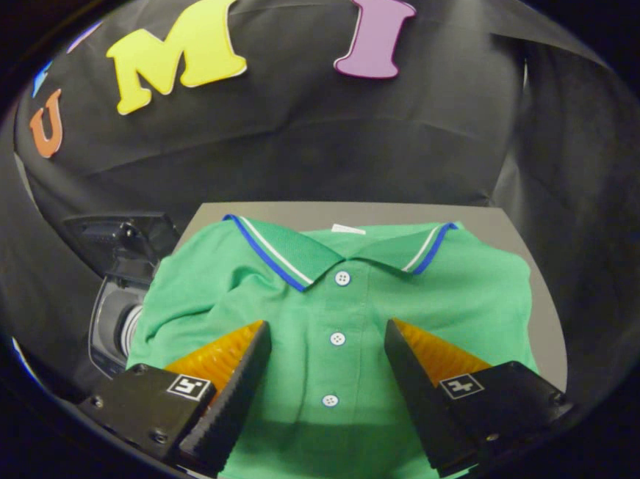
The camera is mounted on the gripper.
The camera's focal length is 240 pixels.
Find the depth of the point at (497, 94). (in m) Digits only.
0.316
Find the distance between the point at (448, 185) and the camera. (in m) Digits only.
0.577
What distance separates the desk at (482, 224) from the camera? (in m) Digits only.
0.252
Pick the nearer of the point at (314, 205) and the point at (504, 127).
point at (314, 205)
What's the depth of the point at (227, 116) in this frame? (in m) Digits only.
0.459
